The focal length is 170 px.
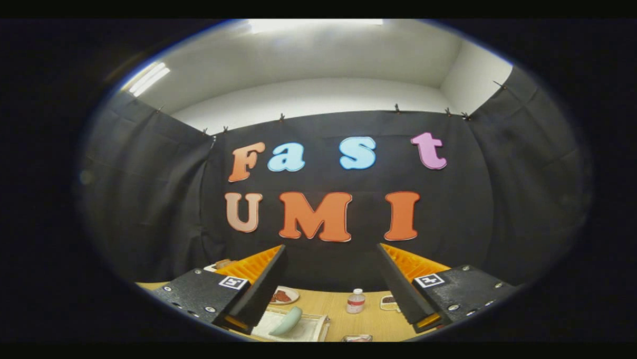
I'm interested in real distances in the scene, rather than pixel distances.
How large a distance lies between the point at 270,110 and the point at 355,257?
117.2cm

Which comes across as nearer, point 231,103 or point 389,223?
point 389,223

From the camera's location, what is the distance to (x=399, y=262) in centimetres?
9.8

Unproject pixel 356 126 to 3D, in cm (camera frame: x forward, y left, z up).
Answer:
(74.0, -17.2, 25.1)

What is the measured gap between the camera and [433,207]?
57.8 centimetres

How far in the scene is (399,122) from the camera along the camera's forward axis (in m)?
0.697

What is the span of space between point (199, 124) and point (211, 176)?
836 mm

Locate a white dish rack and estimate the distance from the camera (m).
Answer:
[311,329], 0.303 m

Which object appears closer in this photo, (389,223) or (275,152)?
(389,223)

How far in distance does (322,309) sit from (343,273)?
0.199m

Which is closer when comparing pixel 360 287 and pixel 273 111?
pixel 360 287

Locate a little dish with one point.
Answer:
(388, 302)

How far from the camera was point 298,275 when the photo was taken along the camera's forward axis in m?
0.636

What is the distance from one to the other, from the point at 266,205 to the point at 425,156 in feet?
2.532

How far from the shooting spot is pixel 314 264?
637mm

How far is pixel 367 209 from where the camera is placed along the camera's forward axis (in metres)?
0.644

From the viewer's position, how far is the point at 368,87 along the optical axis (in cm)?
119.2

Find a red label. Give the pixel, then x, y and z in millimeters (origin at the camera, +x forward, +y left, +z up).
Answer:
(355, 300), at (395, -110, -364)

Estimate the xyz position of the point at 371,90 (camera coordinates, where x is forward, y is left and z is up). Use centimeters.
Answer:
(118.2, -42.5, 76.4)

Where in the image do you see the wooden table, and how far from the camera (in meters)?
[369,320], 0.335 meters

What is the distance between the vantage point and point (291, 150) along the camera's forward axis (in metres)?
0.785

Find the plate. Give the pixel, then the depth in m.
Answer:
(286, 320), 0.290 m
